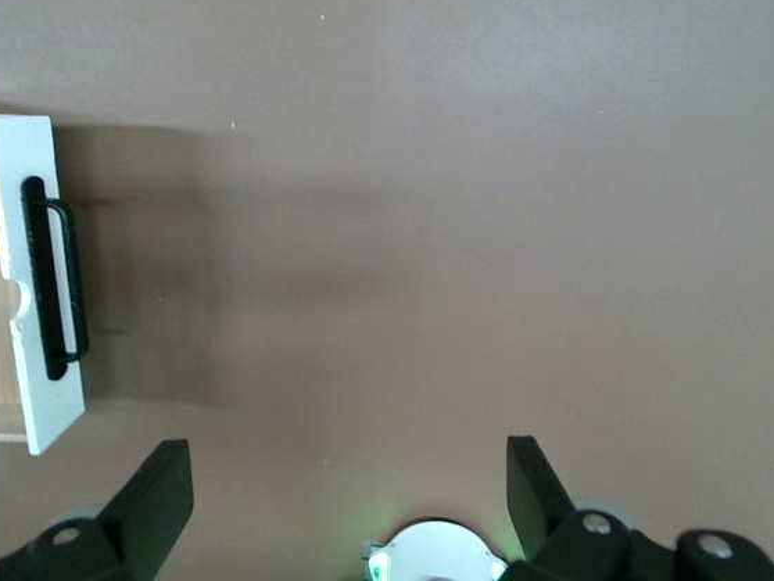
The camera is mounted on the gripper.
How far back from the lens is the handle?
49.4 cm
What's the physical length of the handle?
16.7 cm
